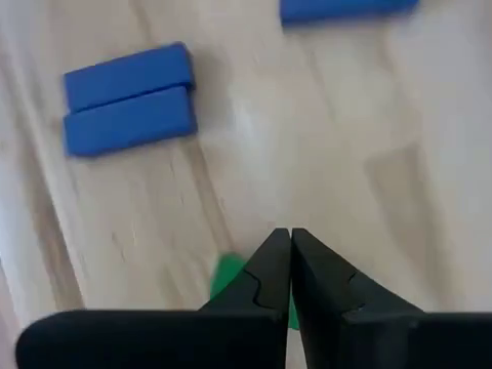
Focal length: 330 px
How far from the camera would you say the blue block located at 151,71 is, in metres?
around 0.185 m
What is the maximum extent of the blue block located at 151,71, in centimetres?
around 7.5 cm
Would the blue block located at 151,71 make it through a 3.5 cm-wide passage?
yes
